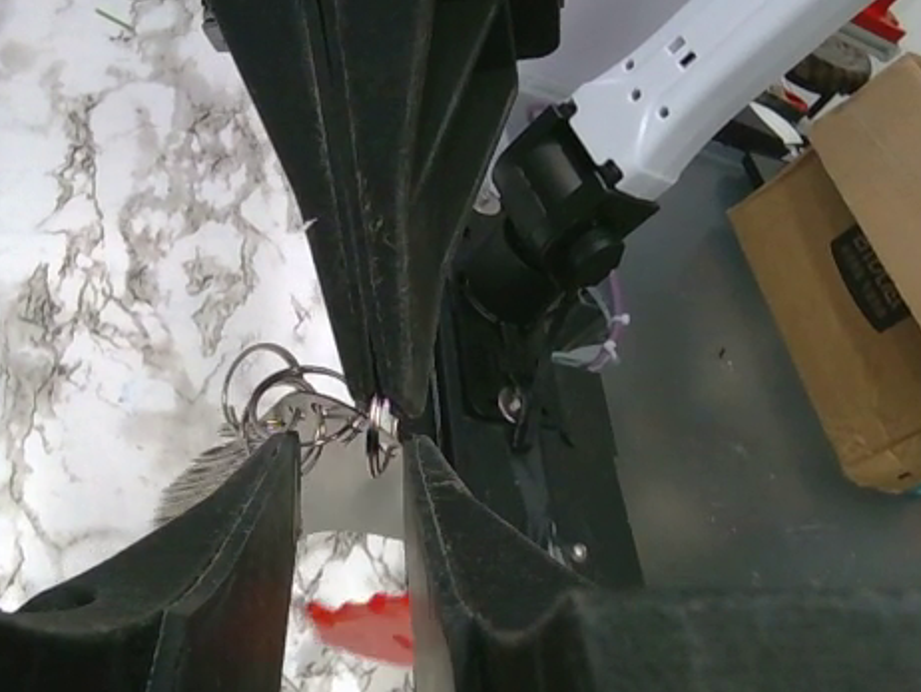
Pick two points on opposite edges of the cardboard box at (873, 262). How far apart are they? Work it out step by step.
Physical span ≈ 31.5 cm
Opposite edges: (873, 82), (873, 485)
Span in pixels = 485 − 82 = 403 px
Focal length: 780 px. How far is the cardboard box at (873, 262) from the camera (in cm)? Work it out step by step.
Depth = focal length × physical span ÷ span in pixels = 780 × 31.5 ÷ 403 = 61.0 cm
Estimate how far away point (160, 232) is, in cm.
46.7
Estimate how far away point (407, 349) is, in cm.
13.6
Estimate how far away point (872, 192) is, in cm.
58.6
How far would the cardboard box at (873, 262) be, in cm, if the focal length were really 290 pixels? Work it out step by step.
Depth = focal length × physical span ÷ span in pixels = 290 × 31.5 ÷ 403 = 22.7 cm
